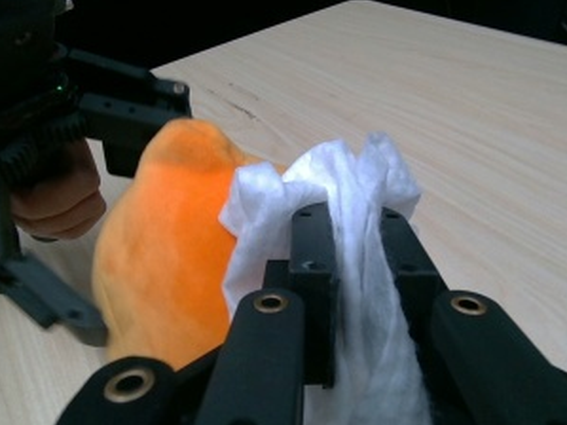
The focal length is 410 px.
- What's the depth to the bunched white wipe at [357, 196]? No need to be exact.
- 10 centimetres
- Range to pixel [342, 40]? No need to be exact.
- 53 centimetres
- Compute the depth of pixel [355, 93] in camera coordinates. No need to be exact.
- 42 centimetres
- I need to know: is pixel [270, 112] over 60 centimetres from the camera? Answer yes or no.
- No
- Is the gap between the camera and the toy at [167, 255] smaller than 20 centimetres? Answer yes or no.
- Yes
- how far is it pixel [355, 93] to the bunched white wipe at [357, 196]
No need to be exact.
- 34 centimetres
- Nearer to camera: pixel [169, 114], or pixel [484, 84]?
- Pixel [169, 114]
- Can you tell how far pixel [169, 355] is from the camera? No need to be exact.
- 11 centimetres
